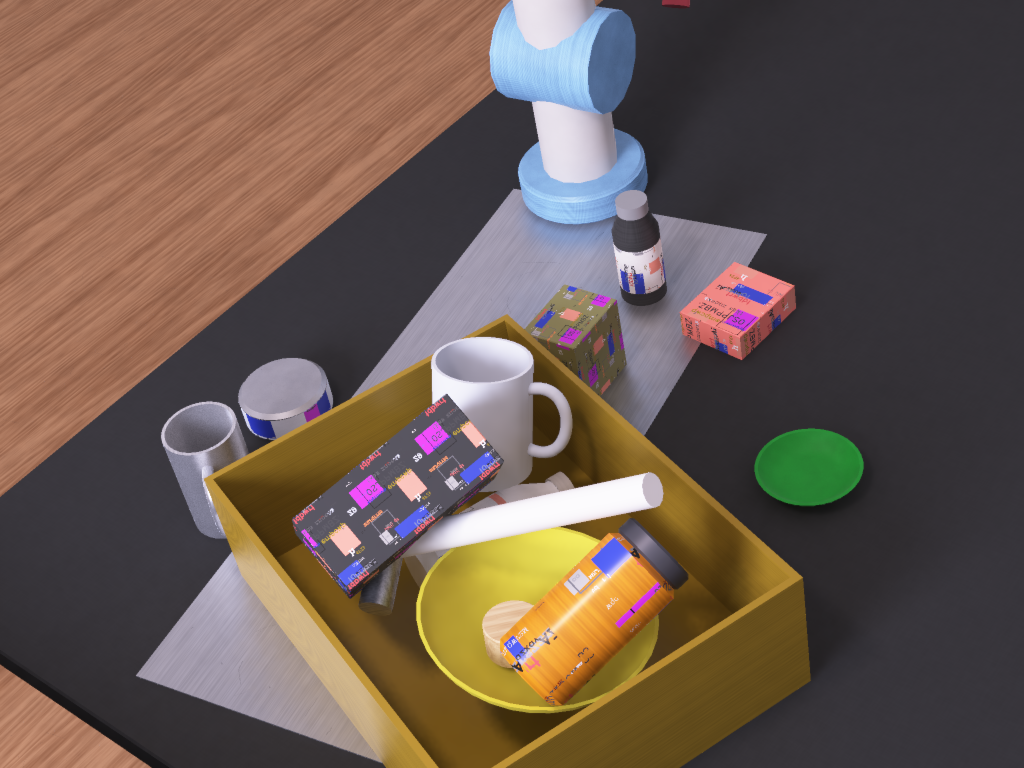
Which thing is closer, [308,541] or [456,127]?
[308,541]

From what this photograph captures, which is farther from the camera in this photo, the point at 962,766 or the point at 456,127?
the point at 456,127

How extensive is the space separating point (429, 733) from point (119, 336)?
1.93 meters

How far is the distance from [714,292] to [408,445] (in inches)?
17.75

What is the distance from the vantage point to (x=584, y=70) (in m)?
1.70

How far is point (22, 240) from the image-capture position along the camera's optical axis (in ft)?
11.28

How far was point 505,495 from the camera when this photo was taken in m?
1.48

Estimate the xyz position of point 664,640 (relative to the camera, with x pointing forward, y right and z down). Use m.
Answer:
(1.409, 0.121, 0.203)

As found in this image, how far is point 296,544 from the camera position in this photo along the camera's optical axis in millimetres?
1548

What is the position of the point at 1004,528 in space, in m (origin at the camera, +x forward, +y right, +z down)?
(1.443, 0.400, 0.117)

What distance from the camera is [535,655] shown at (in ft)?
4.07

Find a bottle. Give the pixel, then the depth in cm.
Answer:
(638, 250), 167.2 cm

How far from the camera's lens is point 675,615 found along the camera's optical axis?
4.677ft

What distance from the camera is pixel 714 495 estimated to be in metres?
1.52

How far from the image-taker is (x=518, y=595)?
139.0 cm

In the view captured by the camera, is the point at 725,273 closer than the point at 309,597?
No

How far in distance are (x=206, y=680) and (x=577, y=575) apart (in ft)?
1.23

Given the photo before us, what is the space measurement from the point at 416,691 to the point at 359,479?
0.20 meters
